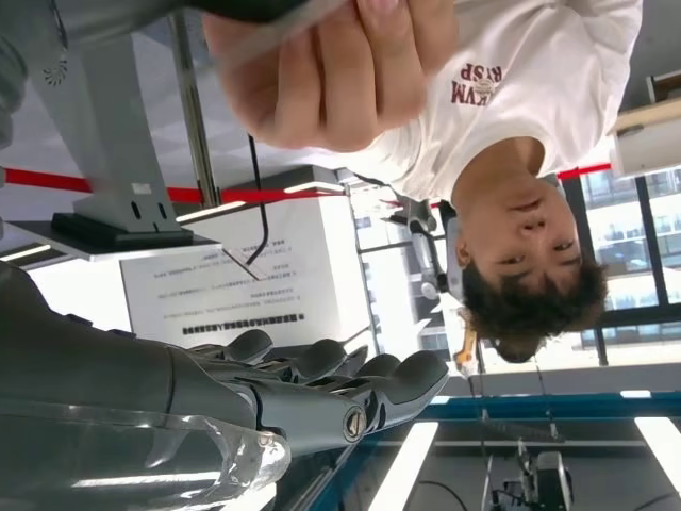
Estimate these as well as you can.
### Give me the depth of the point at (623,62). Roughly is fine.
85 cm

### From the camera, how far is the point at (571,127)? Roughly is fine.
89 cm

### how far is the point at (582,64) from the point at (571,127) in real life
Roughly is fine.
11 cm

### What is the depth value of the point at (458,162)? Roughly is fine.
89 cm

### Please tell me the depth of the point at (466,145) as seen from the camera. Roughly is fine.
87 cm

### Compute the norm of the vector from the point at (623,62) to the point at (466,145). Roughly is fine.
30 cm

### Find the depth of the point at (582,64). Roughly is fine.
85 cm

